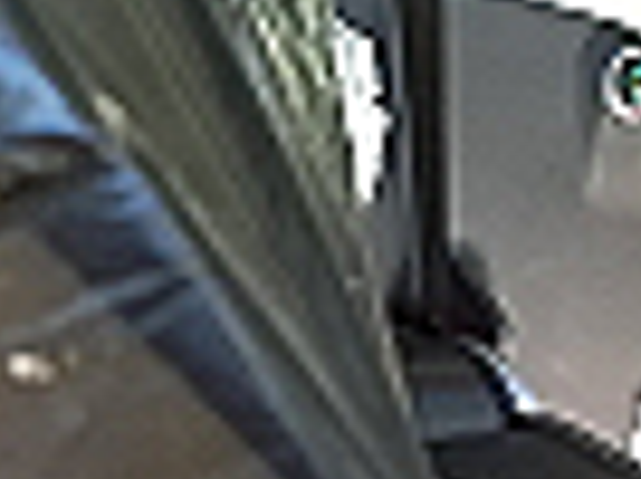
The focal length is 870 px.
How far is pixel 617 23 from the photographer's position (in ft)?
2.200

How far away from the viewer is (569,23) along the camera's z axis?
0.649 m

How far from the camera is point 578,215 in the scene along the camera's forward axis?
0.662m

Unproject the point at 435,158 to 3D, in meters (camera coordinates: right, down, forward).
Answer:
(0.077, -0.057, 0.601)

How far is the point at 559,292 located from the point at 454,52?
0.630 ft

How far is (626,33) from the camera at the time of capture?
0.672 m

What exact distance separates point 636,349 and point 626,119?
0.579 feet

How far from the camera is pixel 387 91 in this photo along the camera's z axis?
61.9cm

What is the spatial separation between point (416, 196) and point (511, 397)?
15.5 centimetres

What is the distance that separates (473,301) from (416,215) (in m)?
0.069

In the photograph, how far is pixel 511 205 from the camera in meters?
0.628

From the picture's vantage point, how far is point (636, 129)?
2.258 ft

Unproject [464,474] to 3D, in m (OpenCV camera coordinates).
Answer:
(0.068, 0.113, 0.444)

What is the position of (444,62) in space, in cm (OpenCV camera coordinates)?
(8.4, -12.2, 59.8)

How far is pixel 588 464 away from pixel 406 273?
191 mm

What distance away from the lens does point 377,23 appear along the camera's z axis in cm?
62.1

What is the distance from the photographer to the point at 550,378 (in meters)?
0.655
